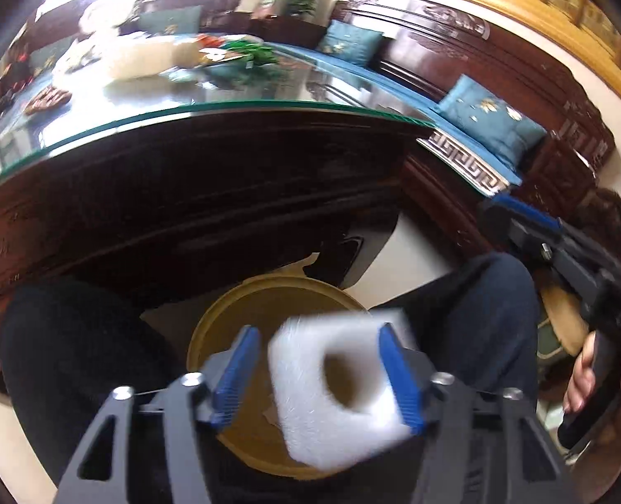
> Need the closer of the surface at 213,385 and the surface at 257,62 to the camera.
the surface at 213,385
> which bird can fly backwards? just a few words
the hummingbird
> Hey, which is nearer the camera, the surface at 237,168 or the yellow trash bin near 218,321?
the surface at 237,168
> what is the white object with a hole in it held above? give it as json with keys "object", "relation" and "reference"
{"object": "white object with a hole", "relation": "above", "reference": "round bin"}
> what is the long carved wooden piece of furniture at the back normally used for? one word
sitting
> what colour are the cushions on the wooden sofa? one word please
blue
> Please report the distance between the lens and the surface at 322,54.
about 1.370m
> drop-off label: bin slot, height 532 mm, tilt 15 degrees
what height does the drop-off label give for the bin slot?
532 mm
